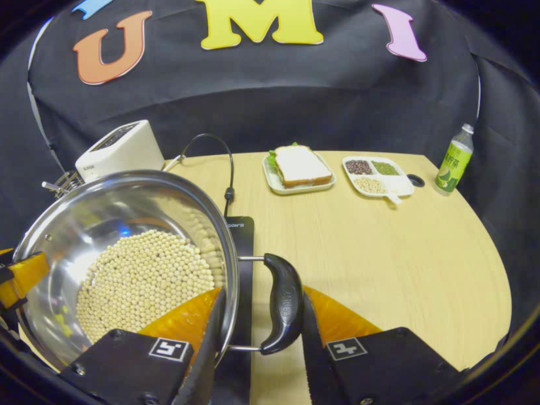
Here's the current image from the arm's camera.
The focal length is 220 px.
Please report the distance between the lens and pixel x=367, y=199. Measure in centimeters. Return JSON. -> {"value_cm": 41.9}
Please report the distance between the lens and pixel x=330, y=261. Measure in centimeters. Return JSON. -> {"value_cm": 31.4}
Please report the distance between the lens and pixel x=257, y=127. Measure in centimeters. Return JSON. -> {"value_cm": 63.1}
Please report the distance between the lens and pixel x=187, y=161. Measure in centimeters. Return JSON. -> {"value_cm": 55.8}
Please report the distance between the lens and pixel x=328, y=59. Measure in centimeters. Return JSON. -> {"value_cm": 47.5}
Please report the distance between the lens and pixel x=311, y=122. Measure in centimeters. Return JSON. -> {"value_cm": 63.0}
